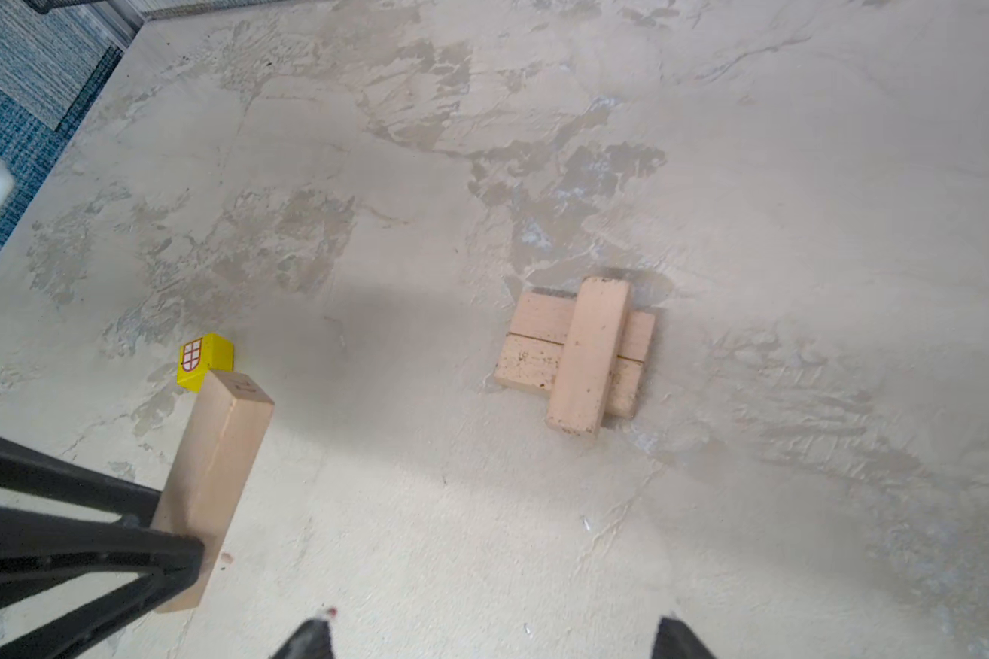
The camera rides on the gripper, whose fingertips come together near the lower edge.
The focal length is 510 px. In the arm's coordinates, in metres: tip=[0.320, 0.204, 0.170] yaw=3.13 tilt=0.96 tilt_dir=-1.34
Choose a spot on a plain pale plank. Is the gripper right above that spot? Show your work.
Plain pale plank: at (603, 299)
Spot straight below the gripper: (598, 639)
Offset right in the image ≈ 0.020 m
Offset up in the image ≈ 0.143 m
Image right, in the arm's axes = (cos(yaw), sin(yaw)) = (cos(3.13), sin(3.13)) = (-1.000, 0.012)
Image up, in the arm's axes = (-sin(yaw), cos(yaw)) = (-0.012, -1.000)
Move = offset right × image right + offset up × image up = 0.020 × (-1.000, 0.012) + 0.143 × (-0.012, -1.000) = (-0.022, -0.143) m
Target = tip + move = (0.320, 0.204) + (-0.022, -0.143) = (0.298, 0.061) m
Length of the move = √((-0.022)² + (-0.143)²) = 0.145 m
Lined up (within 0.02 m)? 0.145 ≥ 0.02, so no
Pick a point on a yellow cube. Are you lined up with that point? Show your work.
Yellow cube: at (207, 352)
Spot straight below the gripper: (598, 639)
Offset right in the image ≈ -0.242 m
Offset up in the image ≈ 0.163 m
Image right, in the arm's axes = (cos(yaw), sin(yaw)) = (cos(3.13), sin(3.13)) = (-1.000, 0.012)
Image up, in the arm's axes = (-sin(yaw), cos(yaw)) = (-0.012, -1.000)
Move = offset right × image right + offset up × image up = -0.242 × (-1.000, 0.012) + 0.163 × (-0.012, -1.000) = (0.240, -0.166) m
Target = tip + move = (0.320, 0.204) + (0.240, -0.166) = (0.560, 0.038) m
Length of the move = √(0.240² + (-0.166)²) = 0.292 m
Lined up (within 0.02 m)? 0.292 ≥ 0.02, so no
